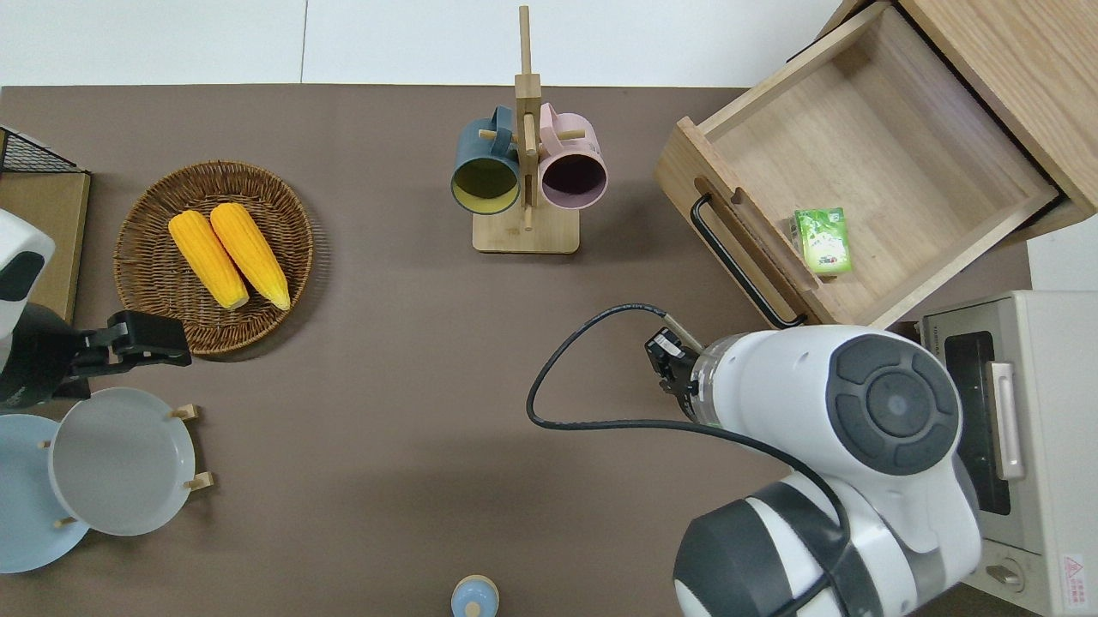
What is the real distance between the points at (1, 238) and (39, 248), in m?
0.02
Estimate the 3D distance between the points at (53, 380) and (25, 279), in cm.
8.2
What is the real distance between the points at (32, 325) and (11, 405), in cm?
5.6
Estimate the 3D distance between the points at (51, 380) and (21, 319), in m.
0.05
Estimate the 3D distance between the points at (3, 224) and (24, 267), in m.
0.03
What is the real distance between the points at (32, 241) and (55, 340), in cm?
8.1
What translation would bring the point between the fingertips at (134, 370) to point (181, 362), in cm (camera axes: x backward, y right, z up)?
1.2, 4.9, 0.8
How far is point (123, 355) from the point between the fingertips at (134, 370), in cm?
7.1
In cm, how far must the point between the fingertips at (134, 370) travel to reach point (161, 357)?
7.2
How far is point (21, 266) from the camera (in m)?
0.34
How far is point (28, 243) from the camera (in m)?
0.34
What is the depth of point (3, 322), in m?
0.34
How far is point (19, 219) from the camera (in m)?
0.35
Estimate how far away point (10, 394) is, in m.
0.37
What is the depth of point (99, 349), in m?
0.43
